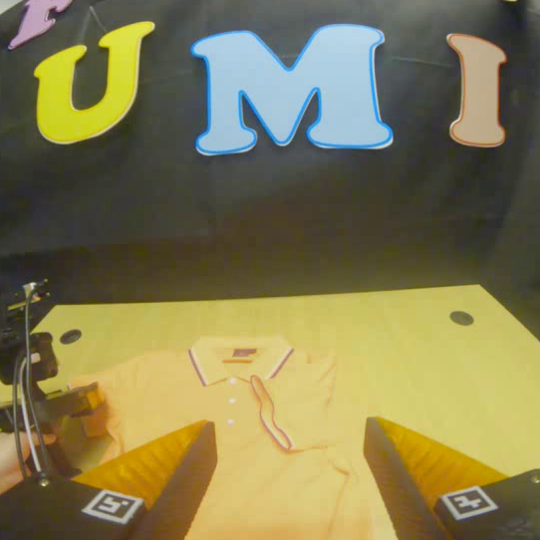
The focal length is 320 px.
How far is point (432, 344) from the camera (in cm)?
54.4
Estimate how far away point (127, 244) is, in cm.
60.5
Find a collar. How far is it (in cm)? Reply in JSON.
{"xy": [263, 350], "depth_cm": 54.2}
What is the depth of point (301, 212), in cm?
59.5
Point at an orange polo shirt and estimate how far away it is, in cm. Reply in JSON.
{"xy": [308, 529], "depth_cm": 25.6}
